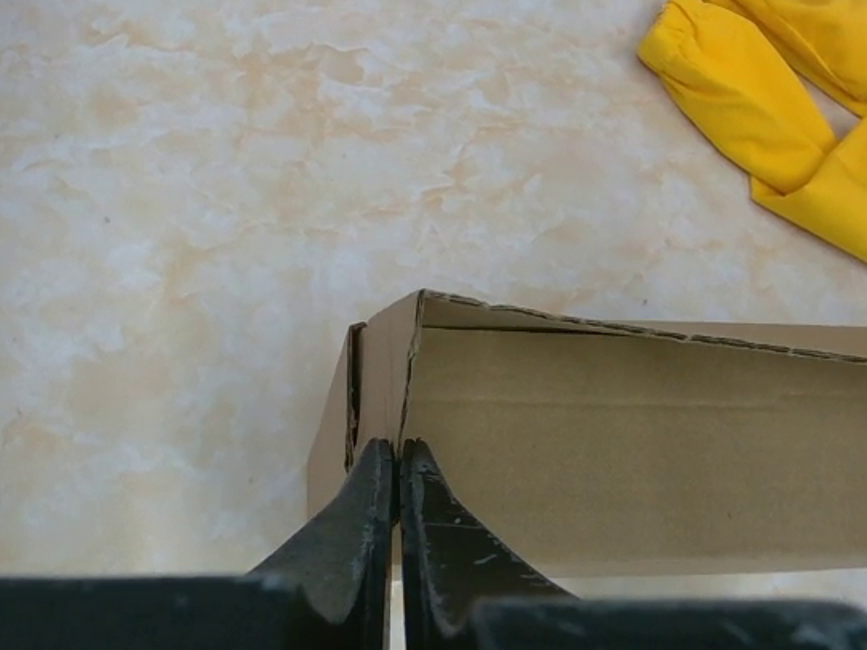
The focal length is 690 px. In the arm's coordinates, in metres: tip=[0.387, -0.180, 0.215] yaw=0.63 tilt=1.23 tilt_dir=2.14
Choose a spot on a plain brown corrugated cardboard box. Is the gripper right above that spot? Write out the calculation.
Plain brown corrugated cardboard box: pixel (653, 445)
Spot straight below the gripper: (324, 552)
Error right in the picture ≈ 0.079 m
Error up in the picture ≈ 0.014 m
Picture right, in the arm's axes = (cos(yaw), sin(yaw)) = (cos(0.63), sin(0.63)) = (0.808, 0.589)
Picture up, in the arm's axes = (-sin(yaw), cos(yaw)) = (-0.589, 0.808)
Move = error right * picture right + error up * picture up = 0.079 * (0.808, 0.589) + 0.014 * (-0.589, 0.808) = (0.056, 0.058) m
Goal = tip + move = (0.387, -0.180) + (0.056, 0.058) = (0.443, -0.122) m
Length of the move = sqrt(0.056^2 + 0.058^2) = 0.081 m
Lined up (within 0.02 m)? 0.081 >= 0.02, so no
